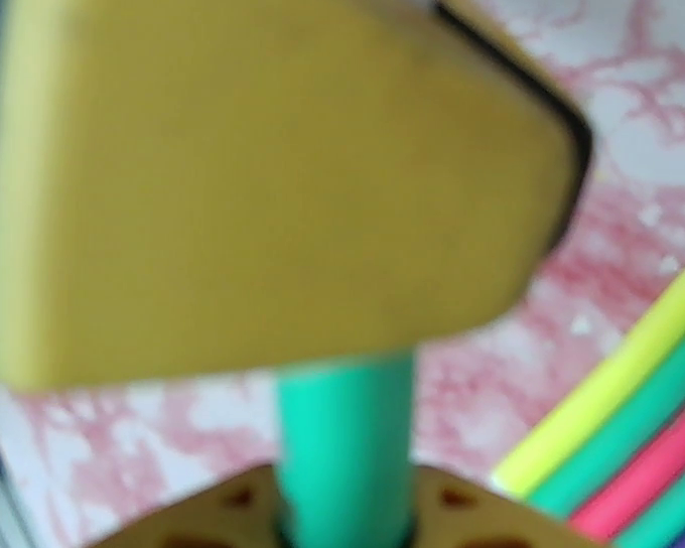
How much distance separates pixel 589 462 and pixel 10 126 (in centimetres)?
19.9

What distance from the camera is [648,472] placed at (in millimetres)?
183

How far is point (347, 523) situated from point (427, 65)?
0.046 meters

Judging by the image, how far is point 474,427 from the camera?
0.232 metres

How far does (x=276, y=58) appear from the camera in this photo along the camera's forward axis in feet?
0.115

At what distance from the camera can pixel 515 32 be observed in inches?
10.28

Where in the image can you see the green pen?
(345, 411)

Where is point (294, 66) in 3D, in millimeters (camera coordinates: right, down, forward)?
(-3, -11, 36)

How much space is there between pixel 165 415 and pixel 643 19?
273 mm

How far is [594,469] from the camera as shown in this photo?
0.633 feet

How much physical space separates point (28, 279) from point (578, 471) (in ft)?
0.635

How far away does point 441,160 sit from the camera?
1.62 inches

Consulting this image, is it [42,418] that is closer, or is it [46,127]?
[46,127]

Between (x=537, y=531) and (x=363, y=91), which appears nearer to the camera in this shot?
(x=363, y=91)

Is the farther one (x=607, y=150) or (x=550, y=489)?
(x=607, y=150)

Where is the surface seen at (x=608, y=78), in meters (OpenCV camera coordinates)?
(0.102, -0.072, 0.235)

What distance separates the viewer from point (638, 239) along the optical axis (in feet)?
0.708

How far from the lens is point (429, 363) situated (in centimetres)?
24.7
